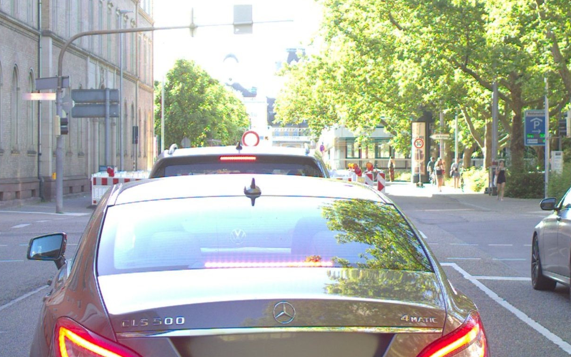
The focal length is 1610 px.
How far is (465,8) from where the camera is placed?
2577 inches

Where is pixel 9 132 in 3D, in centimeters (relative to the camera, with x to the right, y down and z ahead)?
(-769, -127, 4495)

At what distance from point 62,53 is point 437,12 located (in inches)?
681

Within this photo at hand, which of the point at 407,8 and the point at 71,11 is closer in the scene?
the point at 71,11

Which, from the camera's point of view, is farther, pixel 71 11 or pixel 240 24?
pixel 71 11

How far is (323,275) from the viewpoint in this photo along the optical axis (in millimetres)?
6217

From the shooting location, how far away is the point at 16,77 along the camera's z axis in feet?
165

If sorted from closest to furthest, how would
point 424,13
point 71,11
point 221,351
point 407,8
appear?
point 221,351 < point 71,11 < point 424,13 < point 407,8

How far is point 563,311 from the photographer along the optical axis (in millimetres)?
16464

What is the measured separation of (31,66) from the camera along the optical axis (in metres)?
52.6

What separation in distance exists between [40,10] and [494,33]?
67.7ft

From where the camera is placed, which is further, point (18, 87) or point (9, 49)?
point (18, 87)

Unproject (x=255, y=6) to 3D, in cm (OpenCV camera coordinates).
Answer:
(-89, -509, 4799)

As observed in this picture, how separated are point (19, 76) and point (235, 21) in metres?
7.39

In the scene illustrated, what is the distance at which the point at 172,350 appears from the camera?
5.65 metres

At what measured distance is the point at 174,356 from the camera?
5.71 meters

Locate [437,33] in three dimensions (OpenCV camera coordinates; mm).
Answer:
(6427, -6104, 67714)

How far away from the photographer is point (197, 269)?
20.2 feet

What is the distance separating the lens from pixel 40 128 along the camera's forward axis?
54.1m

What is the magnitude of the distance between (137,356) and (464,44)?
64.9 metres

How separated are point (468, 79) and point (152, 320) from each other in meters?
65.2

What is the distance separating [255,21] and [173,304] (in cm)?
4253

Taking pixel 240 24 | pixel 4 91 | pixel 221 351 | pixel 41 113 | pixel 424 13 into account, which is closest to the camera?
pixel 221 351
